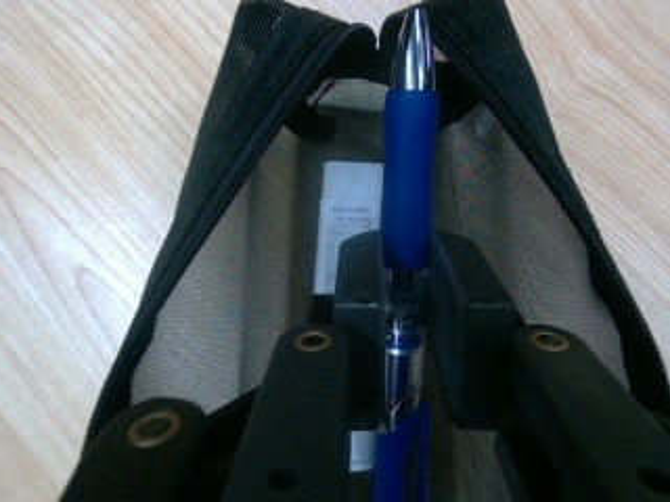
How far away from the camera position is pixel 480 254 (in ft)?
0.304

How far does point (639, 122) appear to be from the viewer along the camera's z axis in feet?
0.522

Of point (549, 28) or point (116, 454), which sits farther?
point (549, 28)

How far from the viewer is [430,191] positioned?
102 mm

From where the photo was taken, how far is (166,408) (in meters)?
0.063

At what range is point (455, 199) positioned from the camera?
0.157m

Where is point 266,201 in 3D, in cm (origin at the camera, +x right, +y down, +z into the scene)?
(-2.3, -1.7, 15.9)

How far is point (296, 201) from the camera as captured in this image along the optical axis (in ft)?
0.522

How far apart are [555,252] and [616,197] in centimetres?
3.2

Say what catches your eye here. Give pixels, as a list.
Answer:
- black zipped pouch (233, 199)
- white label (350, 222)

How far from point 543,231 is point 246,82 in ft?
0.381

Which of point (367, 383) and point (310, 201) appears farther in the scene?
point (310, 201)

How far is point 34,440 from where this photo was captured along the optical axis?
0.495 feet

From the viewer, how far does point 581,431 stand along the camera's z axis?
0.051 m

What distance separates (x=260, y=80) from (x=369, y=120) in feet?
0.299

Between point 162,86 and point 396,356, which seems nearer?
point 396,356

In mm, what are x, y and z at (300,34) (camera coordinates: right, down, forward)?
(-6, -38, 80)

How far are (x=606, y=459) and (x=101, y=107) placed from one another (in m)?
0.182
